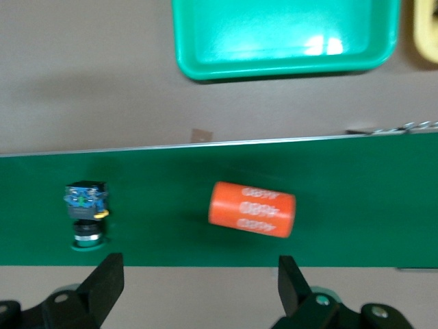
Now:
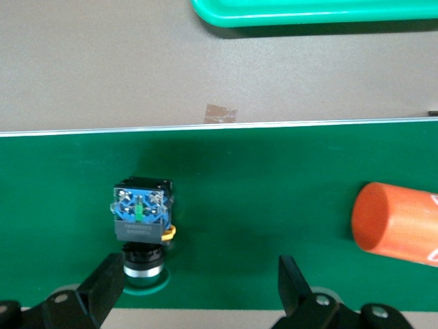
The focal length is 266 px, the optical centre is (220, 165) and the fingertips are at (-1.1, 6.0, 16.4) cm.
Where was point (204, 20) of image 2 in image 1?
[186, 75]
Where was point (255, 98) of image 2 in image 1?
[224, 123]
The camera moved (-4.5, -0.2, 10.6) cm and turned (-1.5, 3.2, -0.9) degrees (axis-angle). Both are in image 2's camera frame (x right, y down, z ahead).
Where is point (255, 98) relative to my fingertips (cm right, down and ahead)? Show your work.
In image 1: (224, 123)
Lens distortion: small
Corrected for the turn = (224, 123) rotated by (1.5, -3.2, 0.9) degrees = (210, 116)
Disparity in x = 210 - 255 = -45 px
Pixels from centre = 210 - 220 = -10 px
Depth = (focal length * move right - pixels from centre * move ahead) / disparity = (266 * (-4.5) - (-10) * 10.6) / (-45) = (-1197 - (-106)) / (-45) = -1091 / (-45) = 24.2 cm
Right of the camera = (x - centre x) * depth / focal length = (255 - 220) * 24.2 / 266 = 3.2 cm
Down from the camera = (y - centre y) * depth / focal length = (98 - 165) * 24.2 / 266 = -6.1 cm
Offset = (right, down, depth) - fingertips = (3.2, -6.1, 24.2) - (-1.1, 6.0, 16.4) = (4.3, -12.1, 7.8) cm
Between the fingers? no
